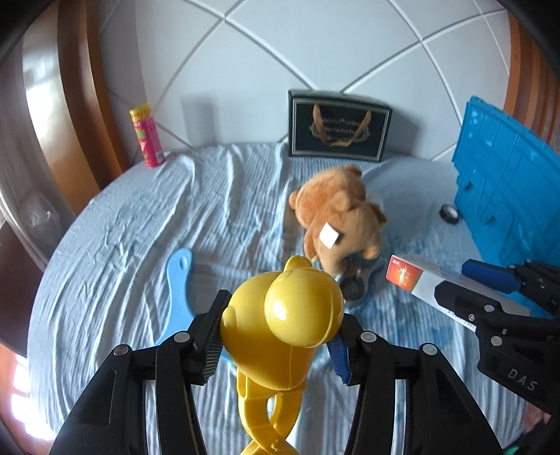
(1) does the brown plush bear located at column 343, row 217 sit closer to the lens than the yellow plastic bear-shaped toy located at column 287, row 315 does
Solution: no
(2) Estimate how far from the lens the black gift bag located at column 338, row 128 is. (in cm)
Solution: 49.0 cm
(3) Give the depth of the point at column 315, row 404 relative to the camera. (in cm)
Solution: 19.5 cm
(4) How far is the point at column 298, row 92 from where the picture was taken (cm)?
Solution: 47.1 cm
(5) Compare the depth of the point at column 149, row 312 and the point at column 371, row 340; which is closer to the camera?
Solution: the point at column 371, row 340
